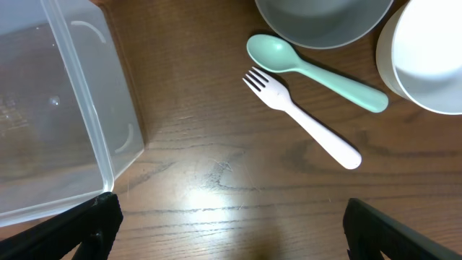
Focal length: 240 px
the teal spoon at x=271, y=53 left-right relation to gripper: Right
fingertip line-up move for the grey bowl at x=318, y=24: Right by 8.9 cm, up by 7.0 cm
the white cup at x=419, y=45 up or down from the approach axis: Up
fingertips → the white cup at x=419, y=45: 26.8 cm
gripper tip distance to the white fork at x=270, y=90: 17.3 cm
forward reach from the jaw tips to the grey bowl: 18.6 cm
